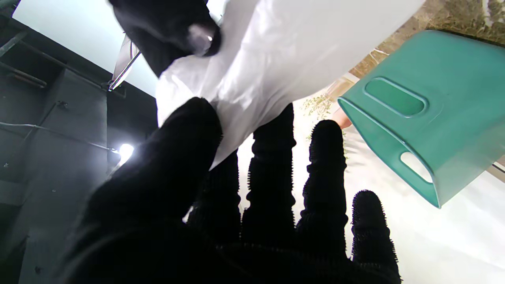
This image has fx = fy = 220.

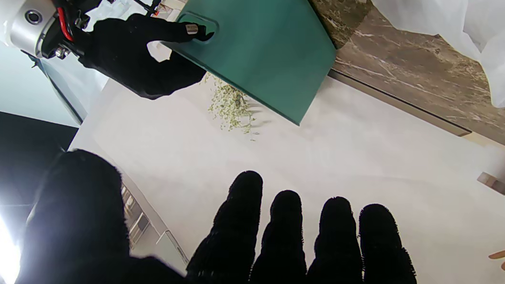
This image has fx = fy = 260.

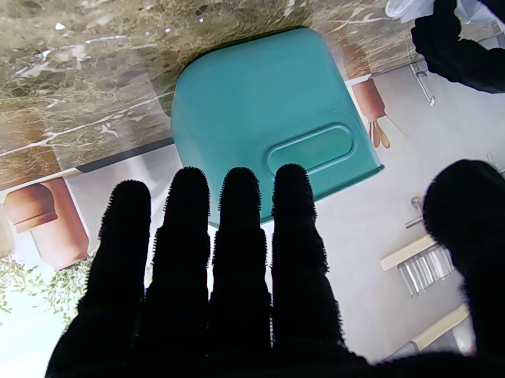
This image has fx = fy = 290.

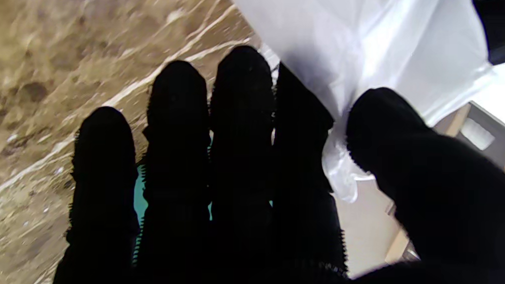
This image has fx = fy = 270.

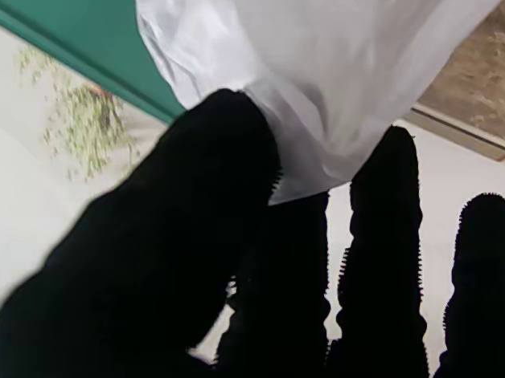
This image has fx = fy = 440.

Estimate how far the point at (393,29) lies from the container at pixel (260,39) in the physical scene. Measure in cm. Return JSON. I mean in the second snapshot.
{"result_cm": 15.2}
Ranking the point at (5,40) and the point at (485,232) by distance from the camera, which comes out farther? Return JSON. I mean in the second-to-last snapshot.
{"result": "point at (5,40)"}
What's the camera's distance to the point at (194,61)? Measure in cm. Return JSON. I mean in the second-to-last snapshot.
{"result_cm": 20.0}
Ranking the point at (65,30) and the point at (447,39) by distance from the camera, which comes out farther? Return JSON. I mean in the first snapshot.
{"result": "point at (65,30)"}
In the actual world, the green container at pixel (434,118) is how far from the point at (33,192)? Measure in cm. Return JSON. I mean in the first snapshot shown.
{"result_cm": 305.3}
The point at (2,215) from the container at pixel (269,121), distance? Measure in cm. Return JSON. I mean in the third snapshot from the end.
{"result_cm": 49.8}
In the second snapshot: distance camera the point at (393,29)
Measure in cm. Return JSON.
{"result_cm": 28.6}
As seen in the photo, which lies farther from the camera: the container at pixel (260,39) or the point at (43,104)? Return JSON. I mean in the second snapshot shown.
{"result": "point at (43,104)"}
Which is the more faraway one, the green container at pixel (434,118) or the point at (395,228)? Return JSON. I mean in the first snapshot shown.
{"result": "point at (395,228)"}
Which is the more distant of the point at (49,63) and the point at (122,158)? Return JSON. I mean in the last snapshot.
{"result": "point at (49,63)"}
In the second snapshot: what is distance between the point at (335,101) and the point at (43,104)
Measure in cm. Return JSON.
{"result_cm": 304.0}
